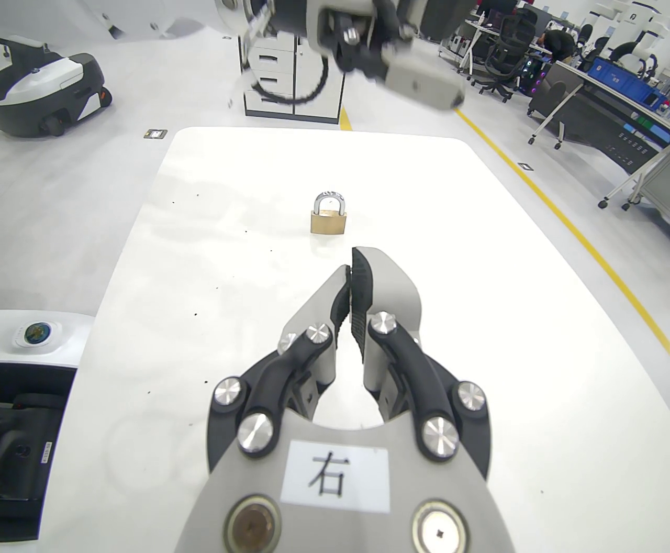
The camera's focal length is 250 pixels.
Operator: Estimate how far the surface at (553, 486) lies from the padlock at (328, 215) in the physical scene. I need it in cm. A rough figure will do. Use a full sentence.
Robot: The padlock at (328, 215) and the surface at (553, 486) are 34cm apart.
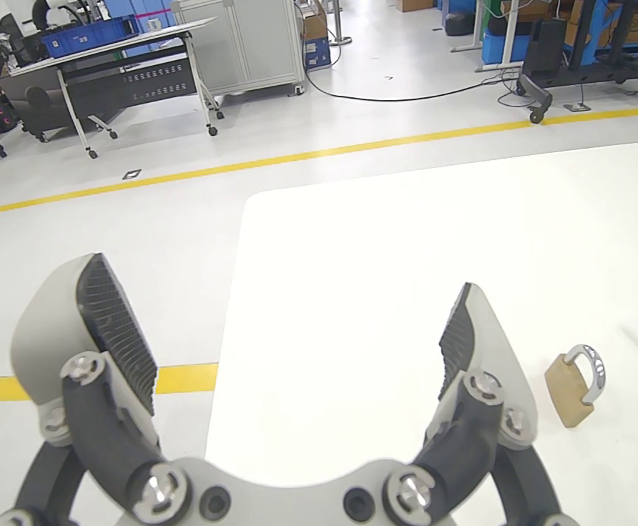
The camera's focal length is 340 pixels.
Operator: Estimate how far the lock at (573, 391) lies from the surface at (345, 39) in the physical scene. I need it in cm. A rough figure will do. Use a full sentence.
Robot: The surface at (345, 39) and the lock at (573, 391) are 494cm apart.
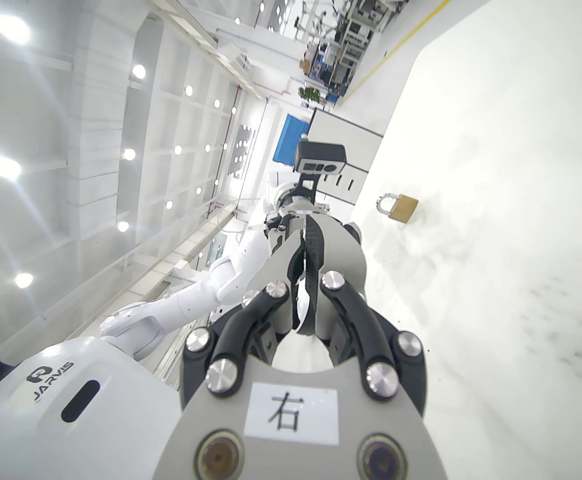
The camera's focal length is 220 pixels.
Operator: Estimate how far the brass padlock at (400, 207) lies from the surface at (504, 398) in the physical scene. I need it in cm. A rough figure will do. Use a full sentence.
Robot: The surface at (504, 398) and the brass padlock at (400, 207) are 27cm apart.
